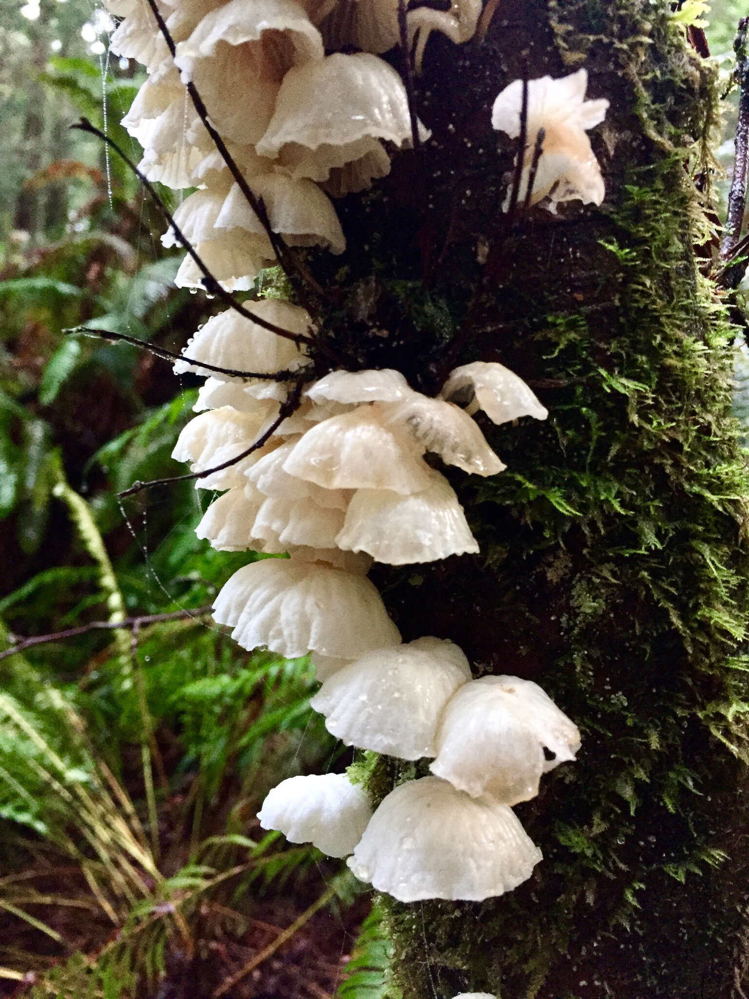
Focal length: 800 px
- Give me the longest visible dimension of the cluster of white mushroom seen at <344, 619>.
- ~0.154 m
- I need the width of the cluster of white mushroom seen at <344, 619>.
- ~0.092 m
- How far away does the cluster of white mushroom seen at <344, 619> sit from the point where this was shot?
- ~0.205 m
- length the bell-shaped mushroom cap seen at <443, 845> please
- ~0.042 m
